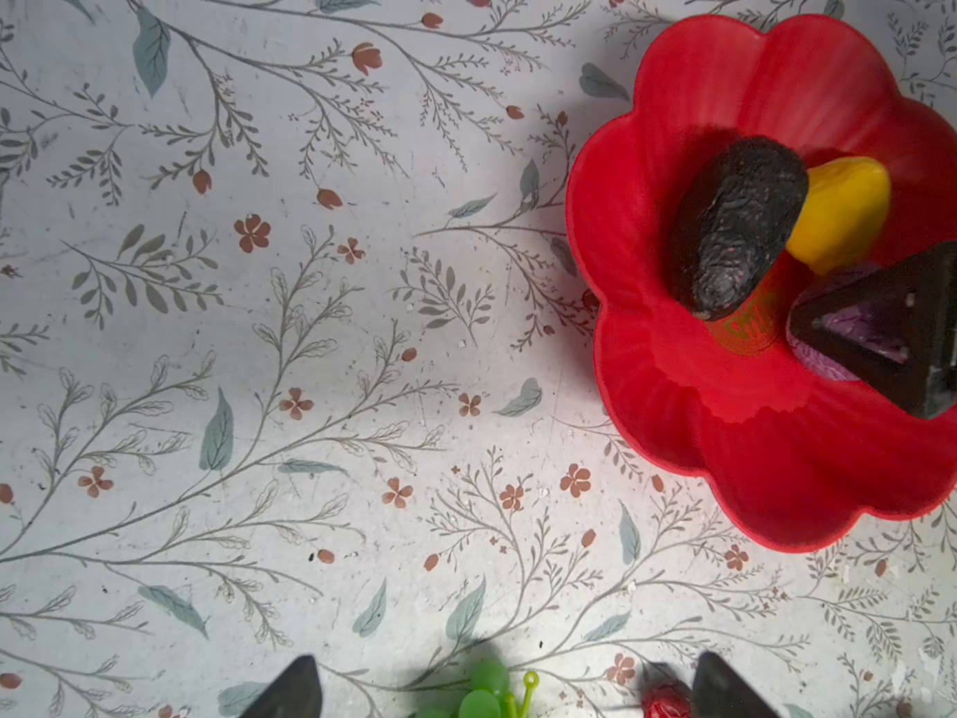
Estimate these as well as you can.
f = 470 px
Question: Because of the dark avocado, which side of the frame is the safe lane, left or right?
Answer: left

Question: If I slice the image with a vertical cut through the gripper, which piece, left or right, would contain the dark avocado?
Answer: right

